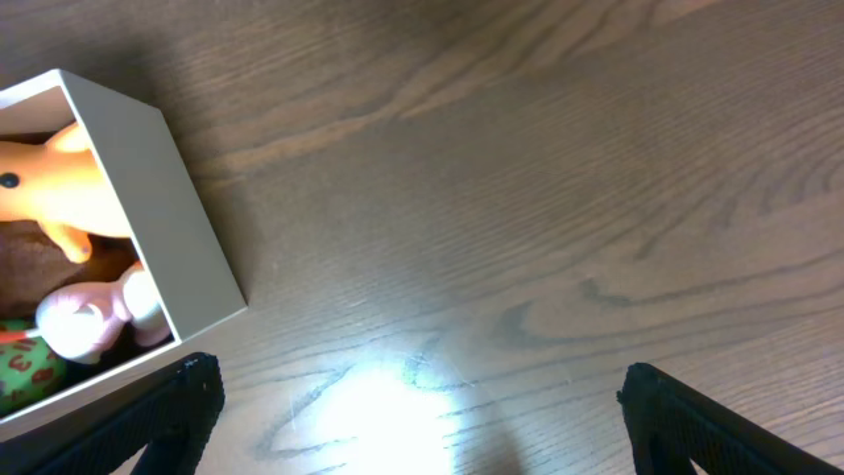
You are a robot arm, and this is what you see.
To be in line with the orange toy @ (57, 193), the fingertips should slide 25.1 cm to the left.
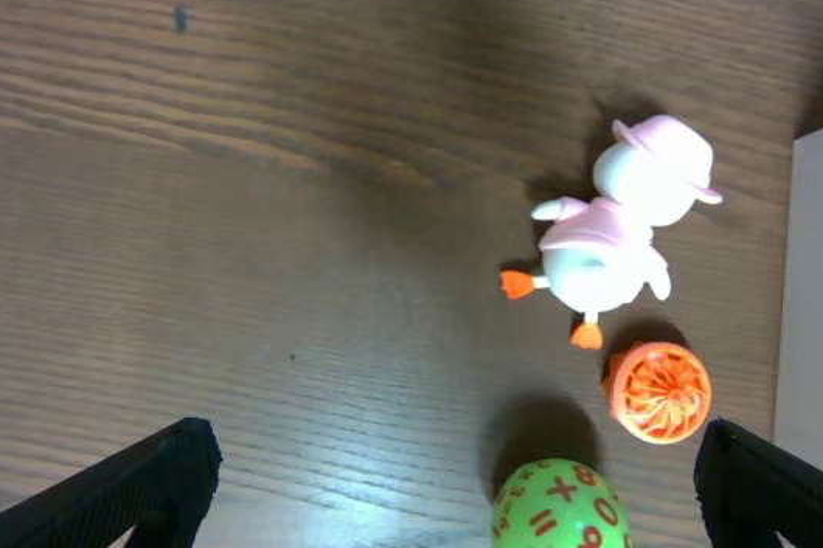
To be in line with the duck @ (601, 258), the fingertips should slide 7.2 cm to the right.
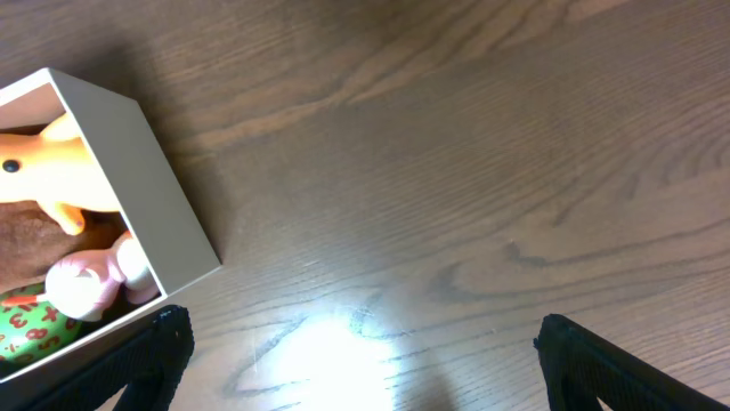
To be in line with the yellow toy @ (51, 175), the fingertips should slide 25.0 cm to the left.
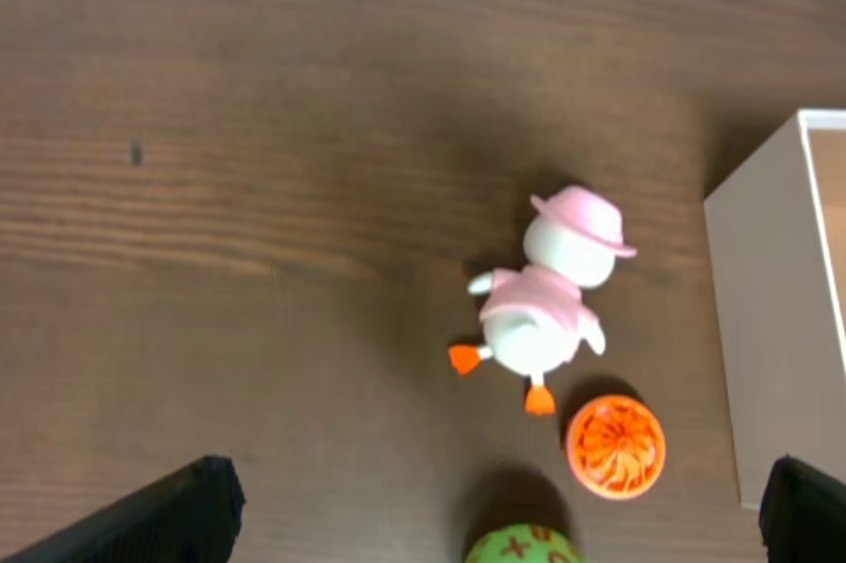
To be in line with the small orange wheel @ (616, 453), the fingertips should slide 6.5 cm to the right.
